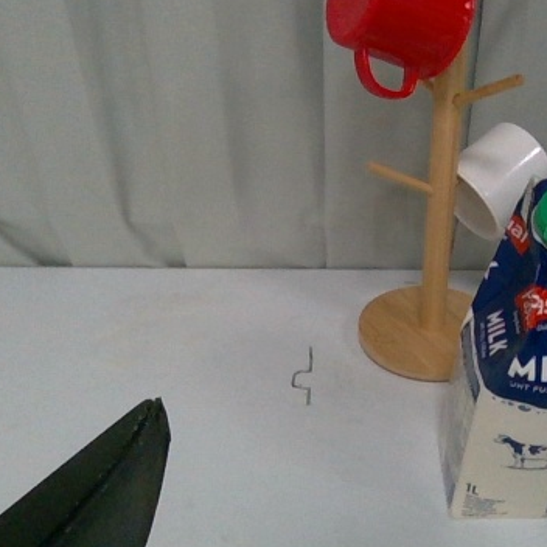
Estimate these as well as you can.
Q: Question for the scene: gripper goes 230 mm ahead in its facing direction — is the cup located at [401, 5] still beyond it? True or false?
A: True.
Q: sideways move needed to align with the wooden mug tree (mm)? Roughly is fine.
A: 41 mm right.
Q: To aim at the cup located at [401, 5], must I shift up or down in what my camera sees?
A: Up.
Q: What depth does the camera see the wooden mug tree at (mm)? Roughly is fine.
A: ~532 mm.
